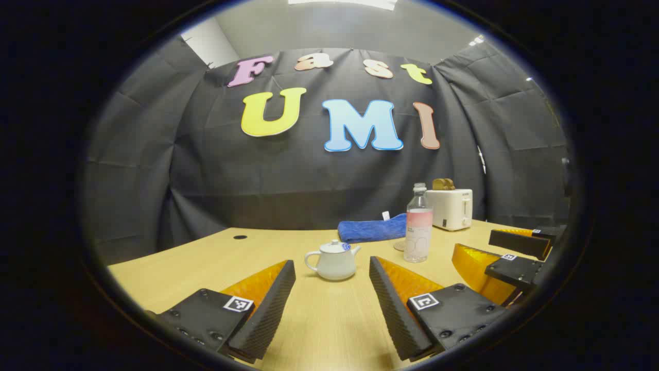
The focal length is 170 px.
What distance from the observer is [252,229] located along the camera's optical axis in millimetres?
700

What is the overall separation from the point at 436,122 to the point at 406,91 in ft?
0.91

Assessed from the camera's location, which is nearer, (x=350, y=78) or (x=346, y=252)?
(x=346, y=252)

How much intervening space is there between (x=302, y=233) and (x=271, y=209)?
0.625 ft

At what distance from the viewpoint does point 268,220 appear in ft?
2.30

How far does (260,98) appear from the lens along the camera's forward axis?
0.71 m

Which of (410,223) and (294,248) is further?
(294,248)

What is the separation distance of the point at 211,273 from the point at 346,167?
25.98 inches

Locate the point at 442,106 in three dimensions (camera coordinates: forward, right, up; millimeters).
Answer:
(742, 726, 609)

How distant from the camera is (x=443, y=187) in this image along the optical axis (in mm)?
577

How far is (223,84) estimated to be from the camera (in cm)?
70.6

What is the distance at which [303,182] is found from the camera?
70.6cm

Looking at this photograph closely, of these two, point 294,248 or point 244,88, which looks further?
point 244,88

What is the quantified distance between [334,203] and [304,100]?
1.976 ft

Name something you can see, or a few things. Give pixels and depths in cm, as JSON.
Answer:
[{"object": "bottle", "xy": [417, 224], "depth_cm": 32.0}, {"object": "toaster", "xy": [450, 209], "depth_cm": 49.2}, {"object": "blue cloth", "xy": [371, 230], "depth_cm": 55.9}, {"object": "tabletop", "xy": [206, 263], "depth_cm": 30.0}, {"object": "teapot", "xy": [332, 260], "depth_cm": 28.4}]

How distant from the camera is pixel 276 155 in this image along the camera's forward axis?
0.70 metres

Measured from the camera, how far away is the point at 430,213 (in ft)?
1.03

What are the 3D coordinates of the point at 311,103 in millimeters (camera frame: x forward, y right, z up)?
(718, -92, 492)
